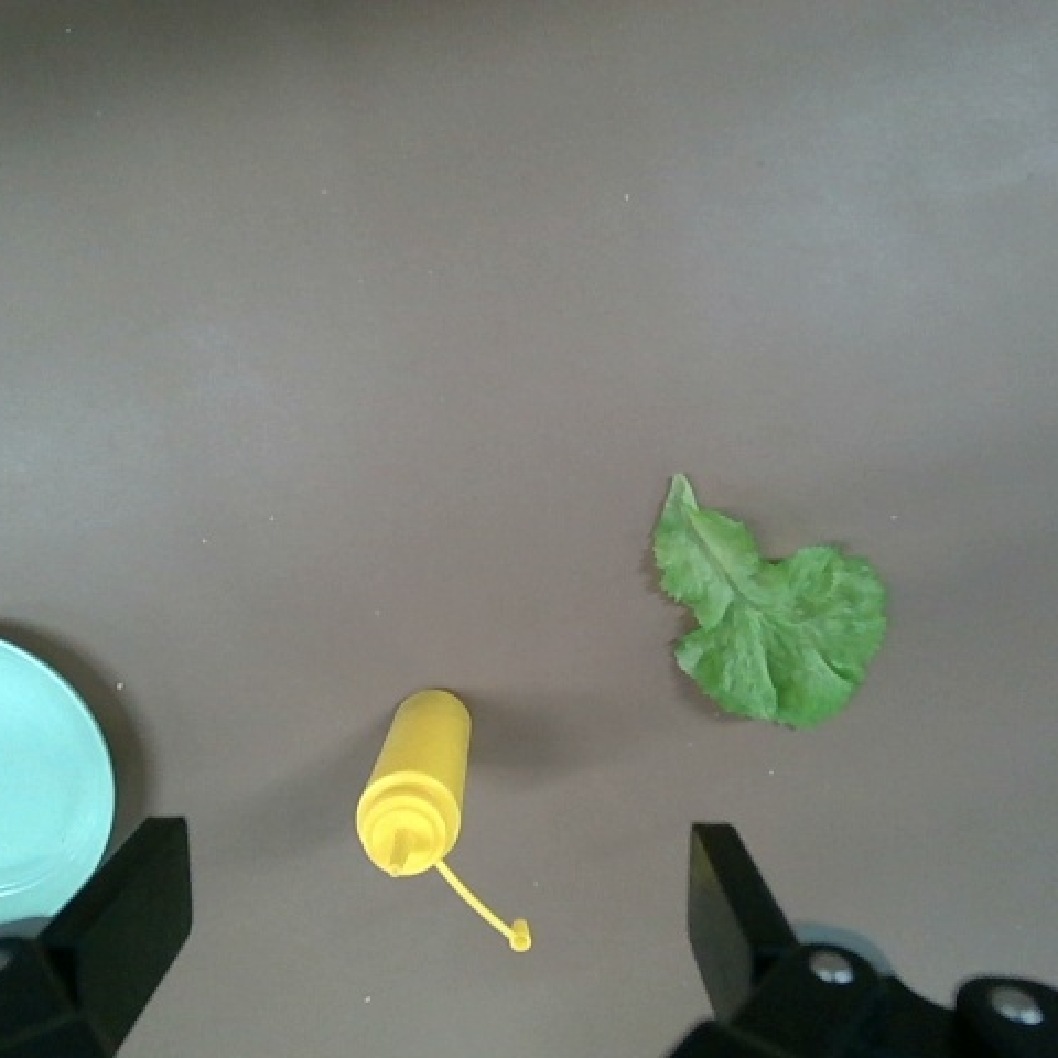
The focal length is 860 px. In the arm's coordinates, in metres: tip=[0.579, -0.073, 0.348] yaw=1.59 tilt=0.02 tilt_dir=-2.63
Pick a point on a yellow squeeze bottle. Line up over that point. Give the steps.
Yellow squeeze bottle: pixel (417, 785)
Going straight down, the gripper lands at: (487, 576)
Offset right in the picture ~ -0.029 m
Offset up in the picture ~ -0.076 m
Picture right, in the arm's axes = (cos(yaw), sin(yaw)) = (cos(1.59), sin(1.59)) = (-0.019, 1.000)
Picture up, in the arm's axes = (-sin(yaw), cos(yaw)) = (-1.000, -0.019)
Move = offset right * picture right + offset up * picture up = -0.029 * (-0.019, 1.000) + (-0.076) * (-1.000, -0.019) = (0.077, -0.028) m
Goal = tip + move = (0.579, -0.073) + (0.077, -0.028) = (0.656, -0.101) m
Distance to move = sqrt(0.077**2 + (-0.028)**2) = 0.082 m
Lined up before the move (within 0.02 m)? 0.082 >= 0.02, so no
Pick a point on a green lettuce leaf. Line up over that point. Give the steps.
Green lettuce leaf: pixel (772, 627)
Going straight down, the gripper lands at: (487, 576)
Offset right in the picture ~ 0.170 m
Offset up in the picture ~ -0.032 m
Picture right, in the arm's axes = (cos(yaw), sin(yaw)) = (cos(1.59), sin(1.59)) = (-0.019, 1.000)
Picture up, in the arm's axes = (-sin(yaw), cos(yaw)) = (-1.000, -0.019)
Move = offset right * picture right + offset up * picture up = 0.170 * (-0.019, 1.000) + (-0.032) * (-1.000, -0.019) = (0.029, 0.171) m
Goal = tip + move = (0.579, -0.073) + (0.029, 0.171) = (0.608, 0.098) m
Distance to move = sqrt(0.029**2 + 0.171**2) = 0.173 m
Lined up before the move (within 0.02 m)? 0.173 >= 0.02, so no
